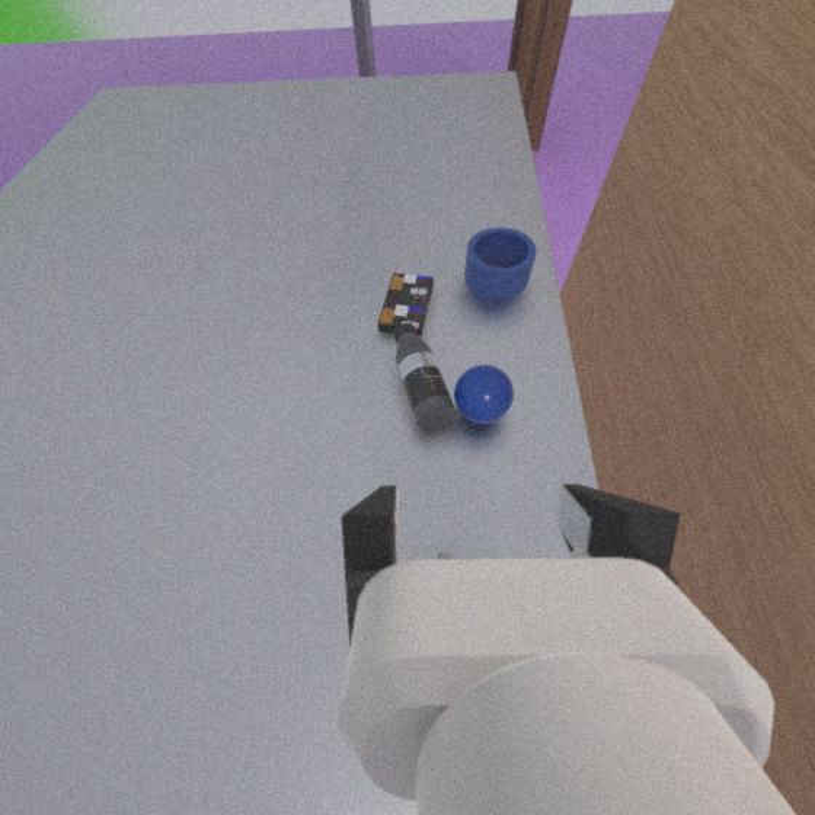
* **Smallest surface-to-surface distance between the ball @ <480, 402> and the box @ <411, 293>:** 102 millimeters
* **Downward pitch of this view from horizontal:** 60 degrees
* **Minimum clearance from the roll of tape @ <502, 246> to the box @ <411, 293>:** 48 millimeters
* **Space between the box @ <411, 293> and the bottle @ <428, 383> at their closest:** 8 millimeters
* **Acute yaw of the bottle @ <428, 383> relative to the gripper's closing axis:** 74 degrees
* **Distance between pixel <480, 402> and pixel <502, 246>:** 297 millimeters
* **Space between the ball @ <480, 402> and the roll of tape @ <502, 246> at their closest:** 152 millimeters
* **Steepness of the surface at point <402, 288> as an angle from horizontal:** 0 degrees
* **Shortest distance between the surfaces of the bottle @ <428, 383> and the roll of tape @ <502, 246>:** 123 millimeters
